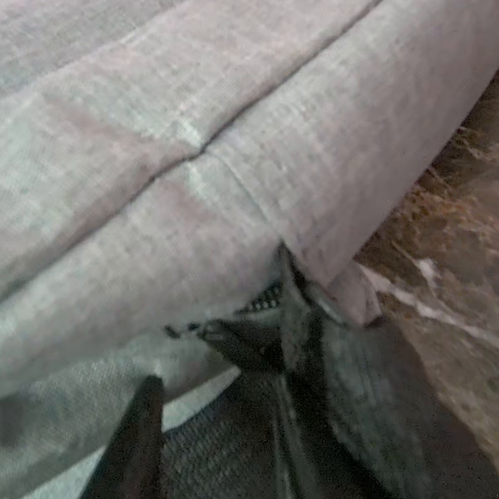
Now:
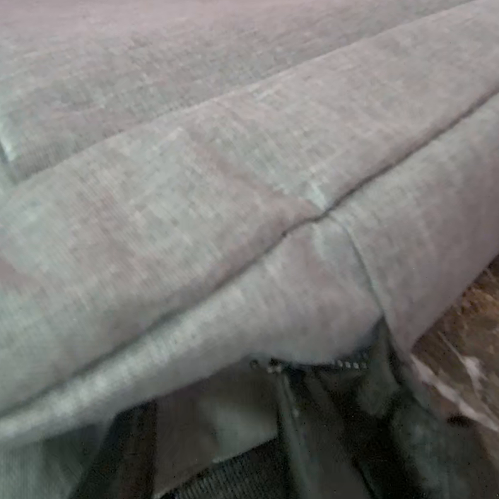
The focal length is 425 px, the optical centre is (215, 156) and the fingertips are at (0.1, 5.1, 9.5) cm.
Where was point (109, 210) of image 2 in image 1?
out of view
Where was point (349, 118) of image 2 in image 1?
[226, 46]
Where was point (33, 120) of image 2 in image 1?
out of view
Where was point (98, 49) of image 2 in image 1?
out of view
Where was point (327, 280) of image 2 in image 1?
[208, 217]
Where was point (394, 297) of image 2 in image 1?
[291, 219]
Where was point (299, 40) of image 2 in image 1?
out of view
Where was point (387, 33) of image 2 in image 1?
out of view
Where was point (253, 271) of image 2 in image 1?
[113, 222]
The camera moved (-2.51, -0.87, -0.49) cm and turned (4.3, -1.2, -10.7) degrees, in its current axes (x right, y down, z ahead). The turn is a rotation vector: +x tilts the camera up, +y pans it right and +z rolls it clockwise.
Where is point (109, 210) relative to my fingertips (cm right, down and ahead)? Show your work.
In image 1: out of view, so can't triangulate
Depth: about 8.1 cm
Right of the camera = (x - centre x) * depth / focal length = (109 - 215) * 8.1 / 425 = -2.0 cm
Down from the camera = (y - centre y) * depth / focal length = (210 - 156) * 8.1 / 425 = 1.0 cm
Offset = (right, down, depth) - fingertips = (-2.0, 1.0, 8.1) - (0.1, 5.1, 9.5) = (-2.1, -4.1, -1.4) cm
Between the fingers? no
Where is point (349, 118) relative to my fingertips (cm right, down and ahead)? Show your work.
In image 1: (226, 46)
Lens distortion: small
With the camera's turn undone = (226, 46) rotated by (-4.3, 1.2, 10.7) degrees = (252, 84)
Disparity in x = 252 - 349 = -97 px
Pixels from centre = 252 - 215 = 37 px
Depth = (focal length * move right - pixels from centre * move ahead) / disparity = (425 * (-2.51) - 37 * (-0.49)) / (-97) = (-1066.75 - (-18.13)) / (-97) = -1048.62 / (-97) = 10.8 cm
Right of the camera = (x - centre x) * depth / focal length = (349 - 215) * 10.8 / 425 = 3.4 cm
Down from the camera = (y - centre y) * depth / focal length = (118 - 156) * 10.8 / 425 = -1.0 cm
Offset = (right, down, depth) - fingertips = (3.4, -1.0, 10.8) - (0.1, 5.1, 9.5) = (3.3, -6.1, 1.3) cm
Between the fingers? no
